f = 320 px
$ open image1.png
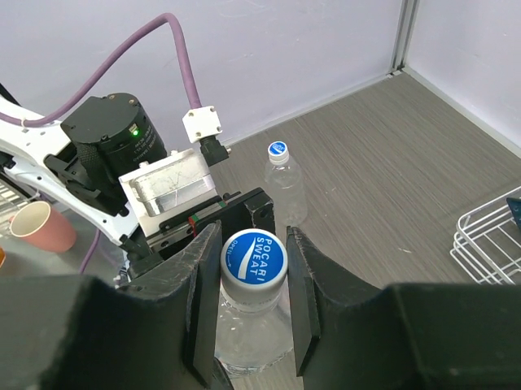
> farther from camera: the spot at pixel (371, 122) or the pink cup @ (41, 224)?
The spot at pixel (371, 122)
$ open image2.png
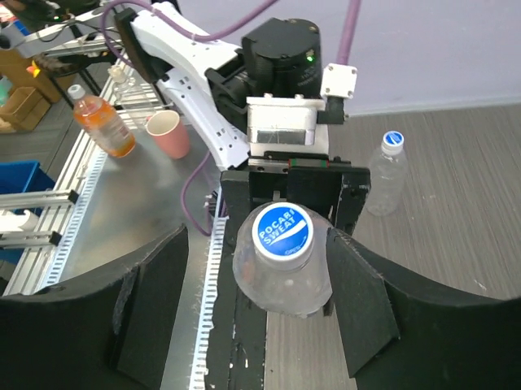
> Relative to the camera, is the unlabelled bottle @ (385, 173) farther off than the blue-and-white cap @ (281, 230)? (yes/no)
Yes
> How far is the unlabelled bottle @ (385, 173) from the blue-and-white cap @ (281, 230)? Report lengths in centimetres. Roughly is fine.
43 centimeters
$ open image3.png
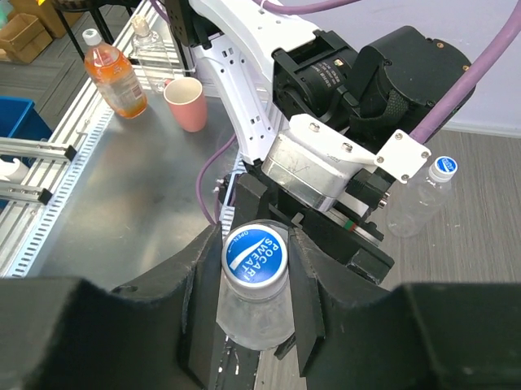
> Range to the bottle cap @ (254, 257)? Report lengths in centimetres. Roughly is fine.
13 centimeters
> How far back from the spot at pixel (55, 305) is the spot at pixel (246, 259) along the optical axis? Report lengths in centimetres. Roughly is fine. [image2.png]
13 centimeters
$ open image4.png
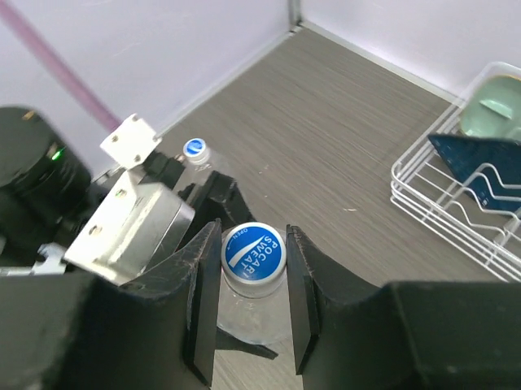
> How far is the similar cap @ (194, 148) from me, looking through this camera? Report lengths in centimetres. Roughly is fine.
43 centimeters
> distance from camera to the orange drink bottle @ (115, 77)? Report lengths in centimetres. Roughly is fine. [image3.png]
67 centimeters
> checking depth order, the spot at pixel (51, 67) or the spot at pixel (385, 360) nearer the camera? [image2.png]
The spot at pixel (385, 360)
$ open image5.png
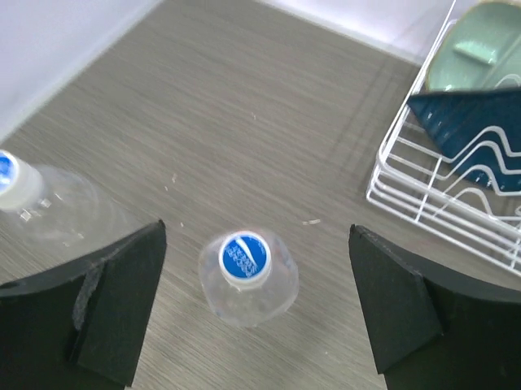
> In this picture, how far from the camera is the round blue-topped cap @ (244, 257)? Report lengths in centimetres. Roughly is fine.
17 centimeters
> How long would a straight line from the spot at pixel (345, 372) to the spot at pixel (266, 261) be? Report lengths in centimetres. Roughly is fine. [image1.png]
7 centimeters
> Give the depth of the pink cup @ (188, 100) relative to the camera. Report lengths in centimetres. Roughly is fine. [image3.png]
72 centimeters
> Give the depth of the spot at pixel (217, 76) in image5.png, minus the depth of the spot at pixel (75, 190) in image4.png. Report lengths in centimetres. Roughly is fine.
30 centimeters
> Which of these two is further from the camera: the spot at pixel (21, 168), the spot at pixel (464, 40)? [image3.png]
The spot at pixel (21, 168)
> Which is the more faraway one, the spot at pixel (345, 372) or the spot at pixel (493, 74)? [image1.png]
The spot at pixel (493, 74)
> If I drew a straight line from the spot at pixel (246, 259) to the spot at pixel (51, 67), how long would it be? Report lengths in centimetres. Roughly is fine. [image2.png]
165 centimeters
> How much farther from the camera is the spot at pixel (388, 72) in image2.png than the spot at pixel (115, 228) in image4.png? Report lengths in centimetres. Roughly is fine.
63 centimeters
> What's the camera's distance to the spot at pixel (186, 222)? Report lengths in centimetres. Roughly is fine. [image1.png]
23 centimeters
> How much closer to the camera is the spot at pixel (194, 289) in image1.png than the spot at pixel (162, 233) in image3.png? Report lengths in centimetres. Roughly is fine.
55 centimeters
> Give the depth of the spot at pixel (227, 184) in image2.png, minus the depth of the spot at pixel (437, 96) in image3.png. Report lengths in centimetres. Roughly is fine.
5 centimeters
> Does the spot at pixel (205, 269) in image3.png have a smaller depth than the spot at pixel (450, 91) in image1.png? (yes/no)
Yes
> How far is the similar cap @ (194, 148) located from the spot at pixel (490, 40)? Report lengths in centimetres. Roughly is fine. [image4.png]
55 centimeters
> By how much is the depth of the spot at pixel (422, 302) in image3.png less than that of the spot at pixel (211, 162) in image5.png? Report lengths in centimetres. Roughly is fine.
39 centimeters
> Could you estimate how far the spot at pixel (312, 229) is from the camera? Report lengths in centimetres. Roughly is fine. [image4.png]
57 centimeters
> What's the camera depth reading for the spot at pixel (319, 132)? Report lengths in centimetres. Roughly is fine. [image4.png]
67 centimeters
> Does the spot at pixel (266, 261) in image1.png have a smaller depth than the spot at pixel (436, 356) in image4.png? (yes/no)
No
